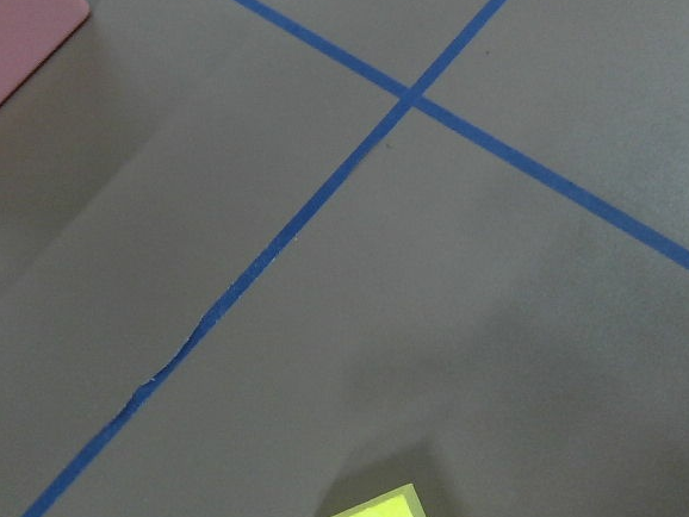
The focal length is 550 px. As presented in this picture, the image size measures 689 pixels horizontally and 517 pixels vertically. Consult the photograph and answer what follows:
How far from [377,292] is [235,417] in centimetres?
11.0

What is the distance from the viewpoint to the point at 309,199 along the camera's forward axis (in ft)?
1.177

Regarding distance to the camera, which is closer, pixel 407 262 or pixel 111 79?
pixel 407 262

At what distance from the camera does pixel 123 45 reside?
43.3 centimetres

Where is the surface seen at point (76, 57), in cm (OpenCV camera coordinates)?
(-21.6, -16.2, 43.8)

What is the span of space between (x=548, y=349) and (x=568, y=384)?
0.066 feet

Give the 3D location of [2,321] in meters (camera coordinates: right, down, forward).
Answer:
(-0.231, 0.042, 0.370)

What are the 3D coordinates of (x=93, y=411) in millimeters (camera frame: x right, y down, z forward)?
(-154, 94, 338)

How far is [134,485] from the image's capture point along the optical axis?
1.046 feet

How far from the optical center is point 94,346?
0.352 metres

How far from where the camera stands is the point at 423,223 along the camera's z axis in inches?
13.35

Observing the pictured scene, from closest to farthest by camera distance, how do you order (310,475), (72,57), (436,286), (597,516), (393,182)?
(597,516)
(310,475)
(436,286)
(393,182)
(72,57)

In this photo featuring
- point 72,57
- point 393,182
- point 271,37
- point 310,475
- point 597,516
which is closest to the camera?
point 597,516

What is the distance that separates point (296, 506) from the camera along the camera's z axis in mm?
300

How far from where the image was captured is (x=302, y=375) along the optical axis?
1.058ft

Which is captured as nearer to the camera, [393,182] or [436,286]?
[436,286]

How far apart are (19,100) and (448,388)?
0.396m

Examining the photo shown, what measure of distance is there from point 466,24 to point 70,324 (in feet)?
1.105

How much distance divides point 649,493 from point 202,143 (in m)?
0.339

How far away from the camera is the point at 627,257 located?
311mm

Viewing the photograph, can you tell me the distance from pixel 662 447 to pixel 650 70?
8.88 inches

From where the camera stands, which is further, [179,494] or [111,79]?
[111,79]

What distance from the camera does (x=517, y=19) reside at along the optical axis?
37.4cm
